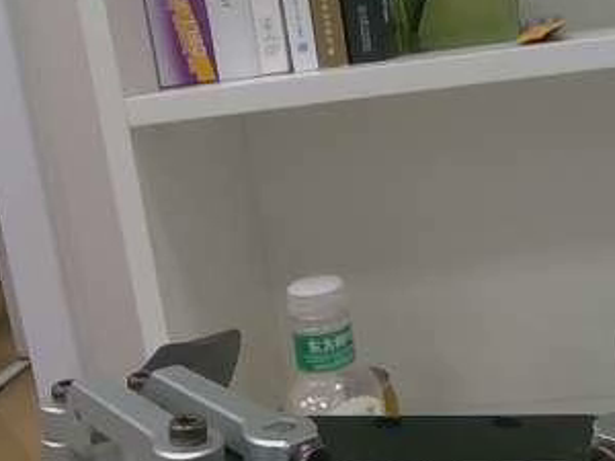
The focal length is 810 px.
Operator: how far away is the surface at (380, 23) from the camera in this shot
Roughly is fine.
Robot: approx. 53 cm
Operator: Which is the closer of the two, the surface at (517, 33) or the surface at (89, 156)?
Robot: the surface at (517, 33)
Operator: Between the surface at (564, 144) and the surface at (505, 355), what's the distance? Roughly is fine.
Robot: approx. 21 cm
Operator: Let me know whether the surface at (564, 144) is farther from the camera than 30 cm. Write 1 for yes and 0 for no.
Robot: 1
Operator: distance from camera to the surface at (505, 355)? Roughly is fine.
Robot: approx. 76 cm
Operator: Is the surface at (433, 210) more distant from the camera than 60 cm? Write 1 for yes and 0 for no.
Robot: 1
Operator: What's the distance from my viewpoint to the surface at (579, 246)? Roughly is fine.
Robot: approx. 72 cm
Operator: How long would a straight line from the surface at (517, 33) to the surface at (89, 156) be? Roughly is fine.
Robot: approx. 44 cm
